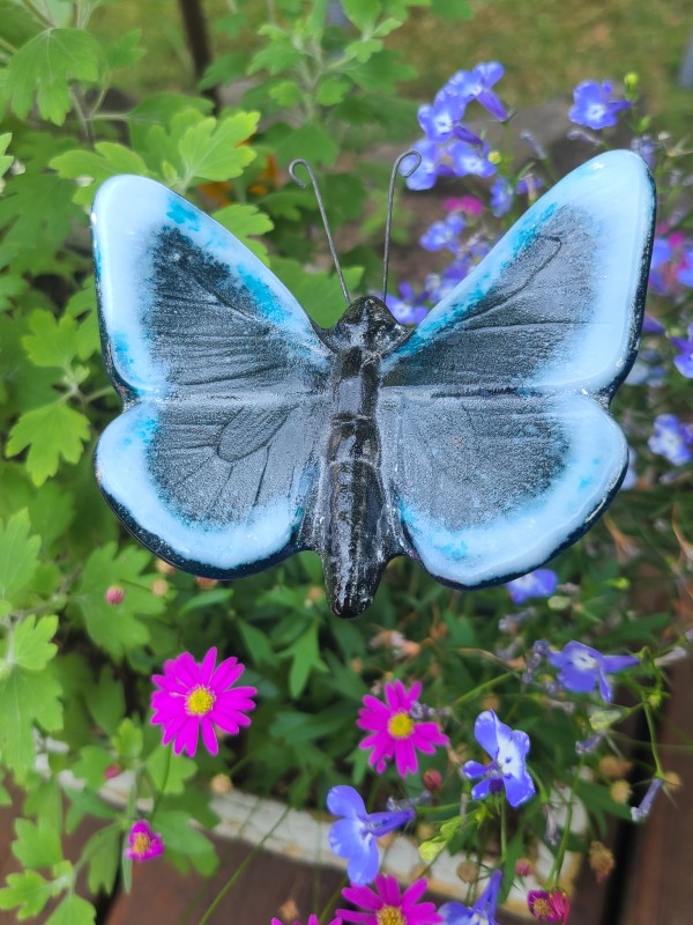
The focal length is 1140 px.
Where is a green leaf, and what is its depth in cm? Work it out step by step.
Pixel: (202, 147)
Edge pixels: (149, 156), (253, 133)
Apparent size = √((253 − 149)² + (156 − 133)²) = 107 px
Real size ≈ 3.9 cm
Depth = focal length × real size / apparent size = 1140 × 3.9 / 107 = 41.6 cm
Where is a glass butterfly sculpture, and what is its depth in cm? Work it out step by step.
Pixel: (370, 392)
Edge pixels: (106, 429), (628, 369)
Apparent size = √((628 − 106)² + (429 − 369)²) = 525 px
Real size ≈ 15.7 cm
Depth = focal length × real size / apparent size = 1140 × 15.7 / 525 = 34.1 cm
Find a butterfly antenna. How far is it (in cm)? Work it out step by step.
Pixel: (390, 207)
Edge pixels: (382, 300), (407, 152)
Apparent size = √((407 − 382)² + (300 − 152)²) = 150 px
Real size ≈ 4.7 cm
Depth = focal length × real size / apparent size = 1140 × 4.7 / 150 = 35.7 cm
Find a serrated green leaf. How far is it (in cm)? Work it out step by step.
Pixel: (133, 605)
Edge pixels: (114, 544), (119, 657)
Apparent size = √((119 − 114)² + (657 − 544)²) = 113 px
Real size ≈ 4.0 cm
Depth = focal length × real size / apparent size = 1140 × 4.0 / 113 = 40.4 cm
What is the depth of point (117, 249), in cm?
34.3
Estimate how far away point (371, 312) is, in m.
0.347
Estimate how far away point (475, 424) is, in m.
0.339
